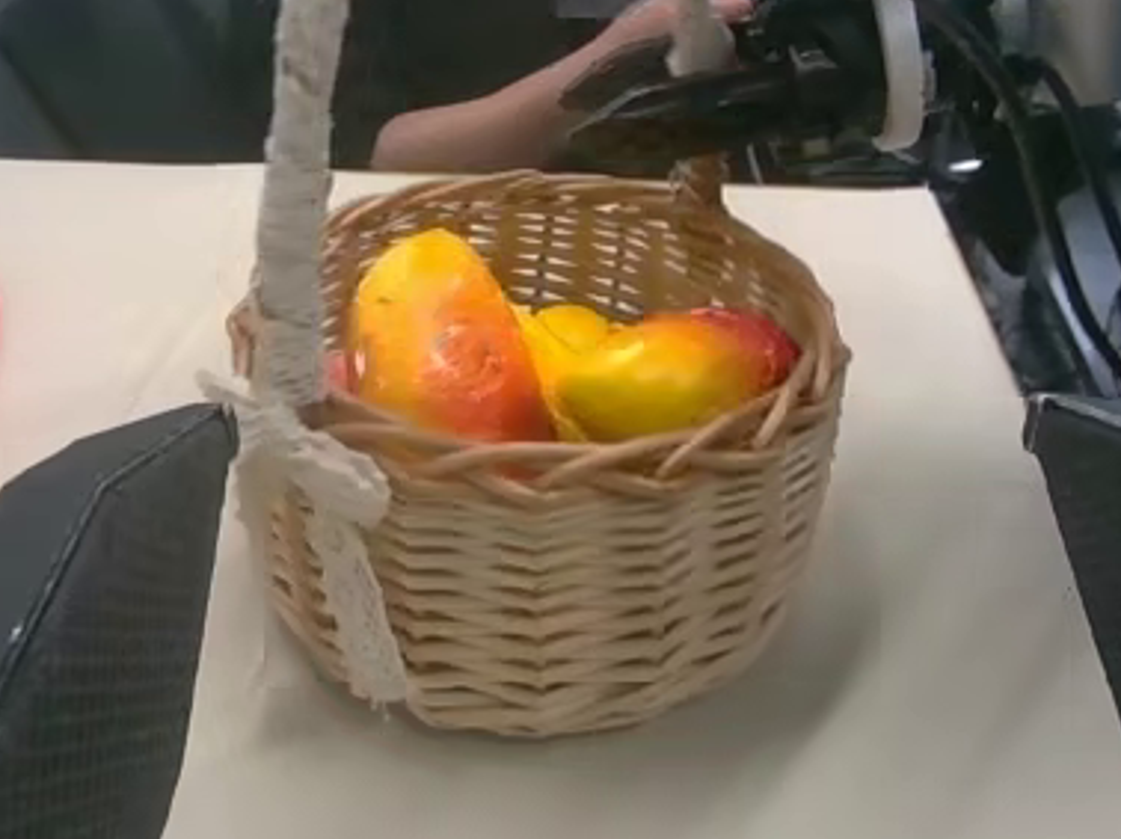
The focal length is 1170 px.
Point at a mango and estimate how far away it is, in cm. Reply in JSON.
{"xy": [437, 342], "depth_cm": 33.9}
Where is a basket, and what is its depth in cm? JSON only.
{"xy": [505, 588], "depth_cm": 29.6}
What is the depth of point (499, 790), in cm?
32.2
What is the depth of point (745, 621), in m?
0.339
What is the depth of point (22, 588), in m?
0.067
